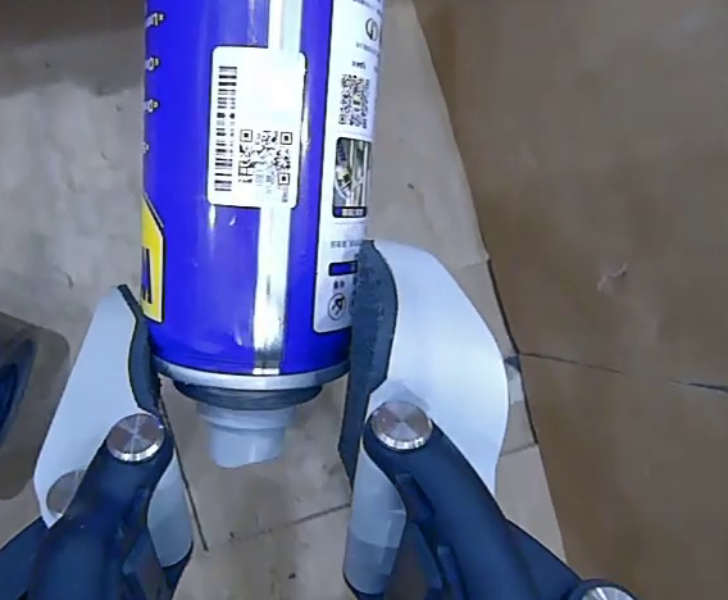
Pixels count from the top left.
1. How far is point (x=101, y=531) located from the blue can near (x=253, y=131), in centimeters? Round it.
6 centimeters
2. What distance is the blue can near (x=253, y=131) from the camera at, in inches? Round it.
4 inches
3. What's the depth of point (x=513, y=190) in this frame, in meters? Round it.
0.18 meters
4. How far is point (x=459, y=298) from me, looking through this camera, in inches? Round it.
4 inches
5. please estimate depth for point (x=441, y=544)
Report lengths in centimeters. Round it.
7 centimeters
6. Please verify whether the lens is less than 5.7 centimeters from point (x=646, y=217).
no
